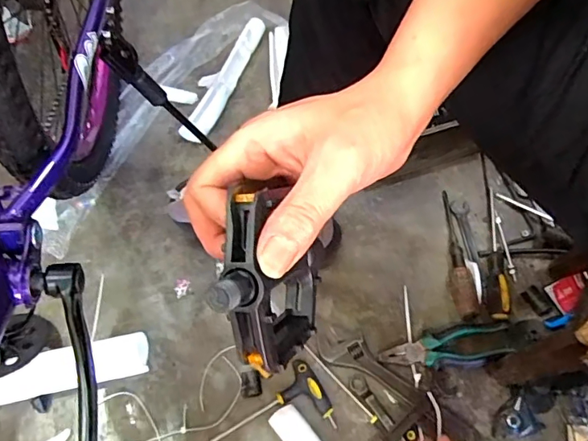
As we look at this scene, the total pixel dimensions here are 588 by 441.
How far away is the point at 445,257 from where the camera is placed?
29.91 inches

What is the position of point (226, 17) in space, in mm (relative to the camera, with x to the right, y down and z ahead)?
(-132, -396, 934)

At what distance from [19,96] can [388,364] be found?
552 millimetres

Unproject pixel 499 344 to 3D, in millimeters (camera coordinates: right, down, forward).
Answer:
(292, 175, 688)

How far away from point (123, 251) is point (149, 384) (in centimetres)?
21.2

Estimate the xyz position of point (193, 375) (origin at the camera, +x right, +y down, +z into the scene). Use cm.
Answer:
(-14.4, 22.1, 68.3)

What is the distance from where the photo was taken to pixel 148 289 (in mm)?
737

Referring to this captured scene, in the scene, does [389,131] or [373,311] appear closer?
[389,131]

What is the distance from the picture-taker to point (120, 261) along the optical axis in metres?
0.754

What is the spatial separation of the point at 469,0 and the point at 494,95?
12.4 cm

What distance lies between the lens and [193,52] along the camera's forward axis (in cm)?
92.8

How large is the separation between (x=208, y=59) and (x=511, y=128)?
2.303 ft

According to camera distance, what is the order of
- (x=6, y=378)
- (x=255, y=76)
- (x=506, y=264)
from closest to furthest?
1. (x=6, y=378)
2. (x=506, y=264)
3. (x=255, y=76)

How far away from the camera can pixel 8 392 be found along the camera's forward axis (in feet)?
2.101

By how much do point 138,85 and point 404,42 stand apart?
1.525 feet

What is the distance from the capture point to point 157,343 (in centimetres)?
70.4

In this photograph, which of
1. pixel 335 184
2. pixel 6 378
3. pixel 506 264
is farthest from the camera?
pixel 506 264

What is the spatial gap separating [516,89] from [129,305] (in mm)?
594

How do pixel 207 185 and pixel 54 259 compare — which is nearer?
pixel 207 185

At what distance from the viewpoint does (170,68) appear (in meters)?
0.917

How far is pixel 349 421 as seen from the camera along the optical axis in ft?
2.150

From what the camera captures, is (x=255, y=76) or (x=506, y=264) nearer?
(x=506, y=264)

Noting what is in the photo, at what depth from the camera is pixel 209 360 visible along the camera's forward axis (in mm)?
688
